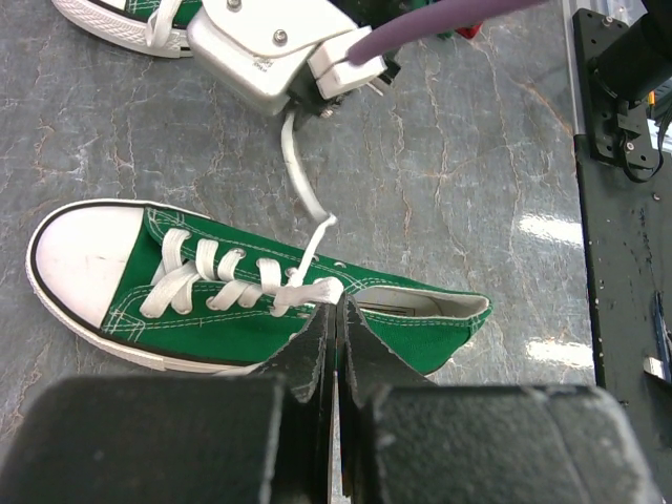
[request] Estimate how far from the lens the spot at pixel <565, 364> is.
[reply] 12.4 inches
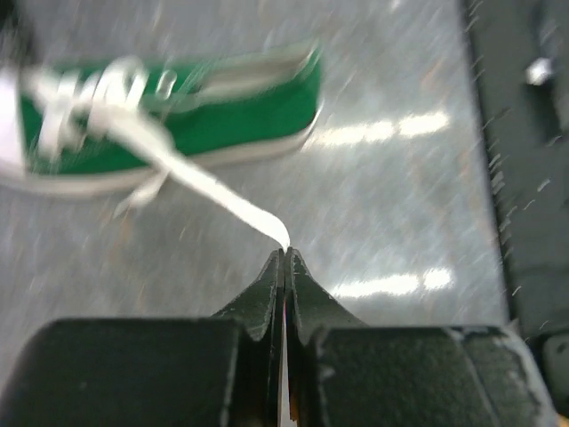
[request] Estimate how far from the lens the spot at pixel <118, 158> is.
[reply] 9.5 inches
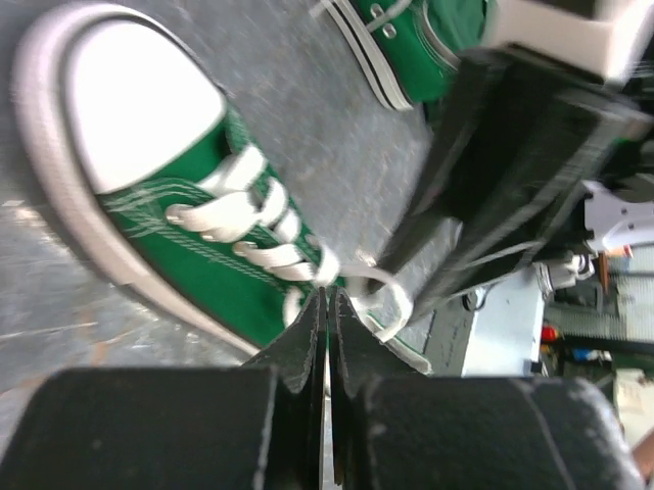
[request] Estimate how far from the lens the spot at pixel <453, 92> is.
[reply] 7.2 inches
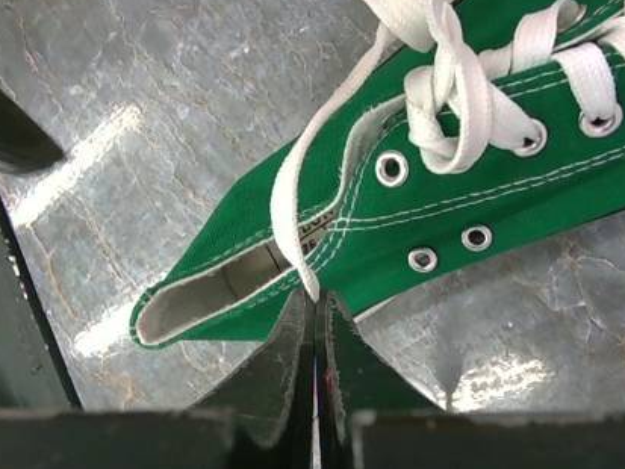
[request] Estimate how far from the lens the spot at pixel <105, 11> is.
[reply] 11.3 inches
